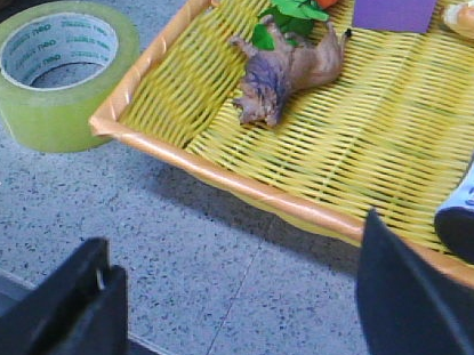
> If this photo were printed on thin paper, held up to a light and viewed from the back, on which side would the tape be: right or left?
Right.
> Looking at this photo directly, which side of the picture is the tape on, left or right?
Left.
